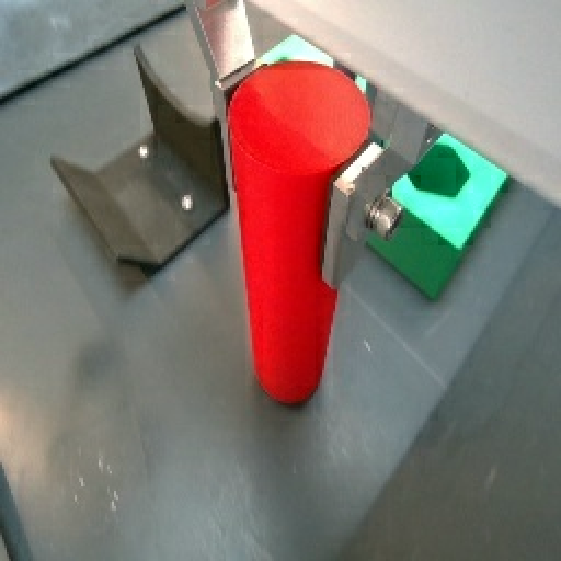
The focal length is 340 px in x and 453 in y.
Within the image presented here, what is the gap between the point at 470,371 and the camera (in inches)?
8.87

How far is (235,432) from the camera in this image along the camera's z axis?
0.226 metres

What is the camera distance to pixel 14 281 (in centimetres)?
28.6

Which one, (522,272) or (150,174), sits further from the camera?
(150,174)

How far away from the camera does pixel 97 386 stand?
0.243m

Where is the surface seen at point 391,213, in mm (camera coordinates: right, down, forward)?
(37, -16, 108)

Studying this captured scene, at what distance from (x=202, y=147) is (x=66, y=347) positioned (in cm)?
15.9

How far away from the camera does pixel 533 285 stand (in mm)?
246

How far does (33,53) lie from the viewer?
1.345 ft

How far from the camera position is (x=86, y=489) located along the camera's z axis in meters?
0.213

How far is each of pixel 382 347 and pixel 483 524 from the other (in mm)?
108

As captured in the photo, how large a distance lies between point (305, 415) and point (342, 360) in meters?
0.041

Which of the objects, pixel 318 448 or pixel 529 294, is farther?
pixel 529 294

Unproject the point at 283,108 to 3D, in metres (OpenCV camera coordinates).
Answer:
(0.003, -0.047, 0.124)

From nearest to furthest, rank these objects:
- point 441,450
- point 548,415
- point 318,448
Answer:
point 548,415
point 441,450
point 318,448

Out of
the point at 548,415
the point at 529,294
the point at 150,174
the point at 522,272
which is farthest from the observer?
the point at 150,174

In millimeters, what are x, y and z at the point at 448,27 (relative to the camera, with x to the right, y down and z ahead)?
(32, -35, 62)

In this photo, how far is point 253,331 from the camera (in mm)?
201

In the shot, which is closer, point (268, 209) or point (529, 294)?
point (268, 209)

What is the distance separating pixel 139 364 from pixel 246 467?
0.098m

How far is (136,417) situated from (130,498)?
0.127ft

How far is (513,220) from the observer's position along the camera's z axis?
0.302 meters

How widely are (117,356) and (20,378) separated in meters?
0.070
